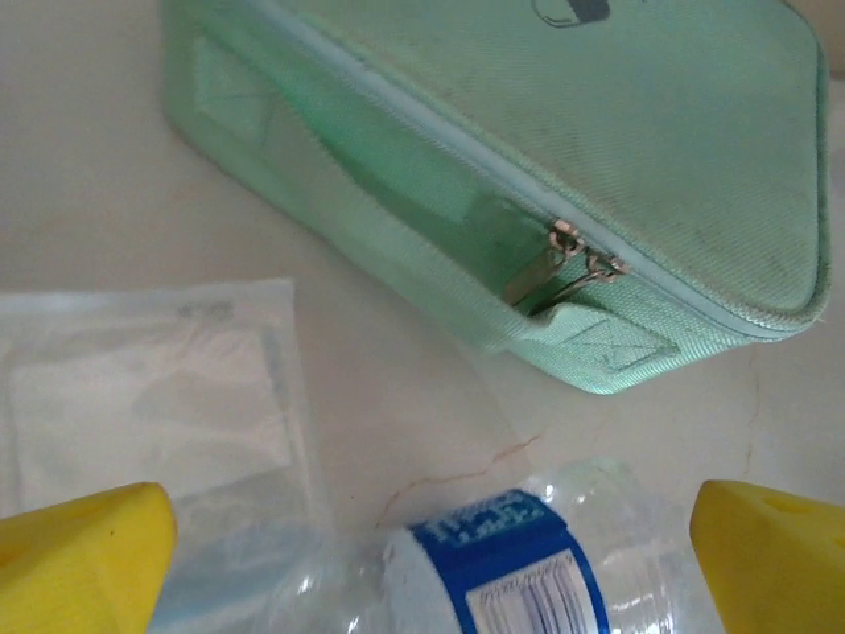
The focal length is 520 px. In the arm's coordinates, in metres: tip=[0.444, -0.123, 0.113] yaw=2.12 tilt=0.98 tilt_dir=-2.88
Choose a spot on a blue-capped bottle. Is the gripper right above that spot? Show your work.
Blue-capped bottle: at (571, 554)
Where the gripper would land: (325, 540)
Gap right in the image ≈ 0.054 m
Gap up in the image ≈ -0.005 m
Image right, in the arm's axes = (cos(yaw), sin(yaw)) = (cos(2.12), sin(2.12)) = (-0.522, 0.853)
Image up, in the arm's axes = (-sin(yaw), cos(yaw)) = (-0.853, -0.522)
Move = gap right × image right + gap up × image up = 0.054 × (-0.522, 0.853) + (-0.005) × (-0.853, -0.522) = (-0.024, 0.049) m
New position = tip + move = (0.444, -0.123) + (-0.024, 0.049) = (0.420, -0.074) m
Length of the move = √((-0.024)² + 0.049²) = 0.055 m
Lined up (within 0.02 m)? 0.055 ≥ 0.02, so no
